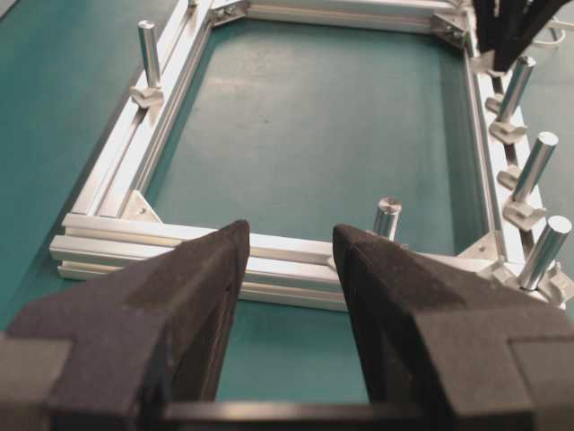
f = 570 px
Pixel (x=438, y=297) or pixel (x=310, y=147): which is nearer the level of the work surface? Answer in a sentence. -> Pixel (x=310, y=147) is lower.
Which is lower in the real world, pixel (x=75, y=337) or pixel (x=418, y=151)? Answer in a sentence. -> Pixel (x=418, y=151) is lower.
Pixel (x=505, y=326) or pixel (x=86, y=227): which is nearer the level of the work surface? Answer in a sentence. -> It's pixel (x=86, y=227).
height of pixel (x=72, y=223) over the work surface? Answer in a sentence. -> Its height is 2.9 cm.
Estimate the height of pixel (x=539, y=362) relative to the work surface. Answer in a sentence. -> Its height is 24.1 cm.
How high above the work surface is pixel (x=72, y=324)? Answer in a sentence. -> Its height is 23.8 cm.
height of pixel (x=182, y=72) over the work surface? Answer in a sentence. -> Its height is 1.9 cm.
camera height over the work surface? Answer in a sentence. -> It's 29.4 cm up.
